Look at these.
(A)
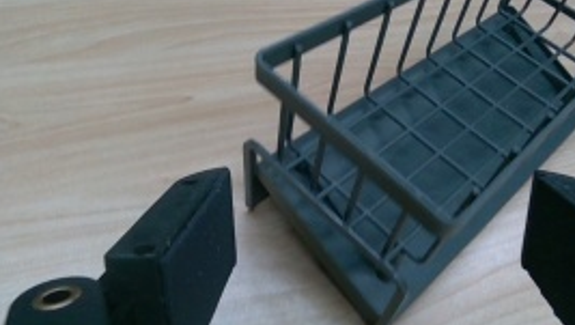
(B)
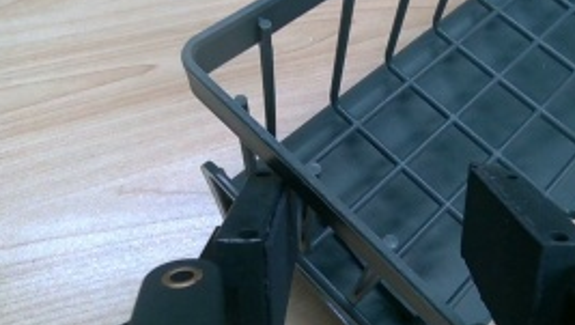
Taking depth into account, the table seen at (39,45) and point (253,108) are 104 millimetres apart.
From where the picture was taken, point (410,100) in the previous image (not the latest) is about 286 millimetres away.
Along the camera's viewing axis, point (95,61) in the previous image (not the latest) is 308 millimetres out.
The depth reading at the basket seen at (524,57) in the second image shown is 194 millimetres.
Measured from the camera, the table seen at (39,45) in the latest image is 228 millimetres away.
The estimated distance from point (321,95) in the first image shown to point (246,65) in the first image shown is 55 millimetres.
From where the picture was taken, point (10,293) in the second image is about 176 millimetres away.
